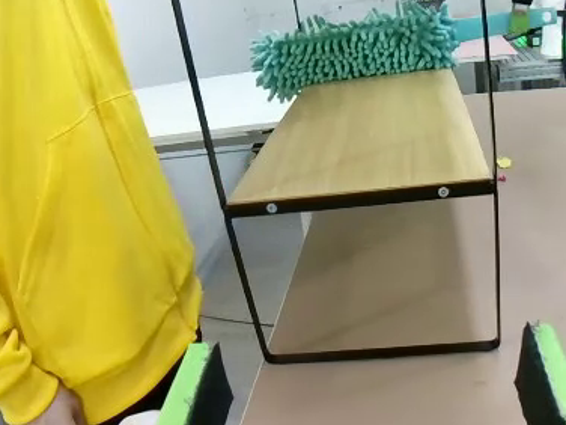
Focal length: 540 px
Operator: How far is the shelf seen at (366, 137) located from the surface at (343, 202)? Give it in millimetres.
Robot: A straight line from the shelf seen at (366, 137) to the surface at (343, 202) would be 117 mm long.
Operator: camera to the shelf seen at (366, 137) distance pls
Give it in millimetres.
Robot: The distance between the lens and the shelf seen at (366, 137) is 488 mm.
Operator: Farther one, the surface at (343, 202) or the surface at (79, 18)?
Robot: Of the surface at (343, 202) and the surface at (79, 18), the one farther from the camera is the surface at (79, 18).
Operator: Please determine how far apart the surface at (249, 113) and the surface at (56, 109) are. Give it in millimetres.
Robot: Going straight from the surface at (249, 113) to the surface at (56, 109) covers 770 mm.
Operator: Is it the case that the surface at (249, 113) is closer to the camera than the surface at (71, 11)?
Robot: no
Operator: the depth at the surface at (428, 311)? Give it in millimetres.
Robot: The camera sees the surface at (428, 311) at a depth of 495 mm.
